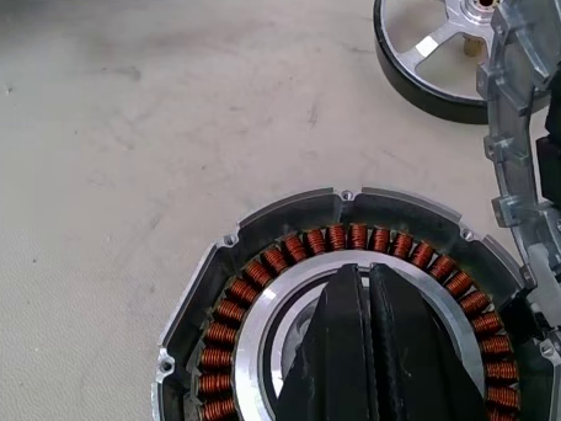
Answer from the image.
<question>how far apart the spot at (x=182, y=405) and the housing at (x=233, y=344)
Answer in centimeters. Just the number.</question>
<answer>1.7</answer>
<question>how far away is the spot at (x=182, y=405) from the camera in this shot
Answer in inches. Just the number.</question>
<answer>4.3</answer>
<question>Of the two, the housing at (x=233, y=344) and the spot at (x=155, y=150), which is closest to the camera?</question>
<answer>housing at (x=233, y=344)</answer>
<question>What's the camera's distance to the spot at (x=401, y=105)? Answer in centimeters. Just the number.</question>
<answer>18.2</answer>
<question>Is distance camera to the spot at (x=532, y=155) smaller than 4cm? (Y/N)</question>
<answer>N</answer>
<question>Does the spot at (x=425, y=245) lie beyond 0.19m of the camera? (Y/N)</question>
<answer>N</answer>
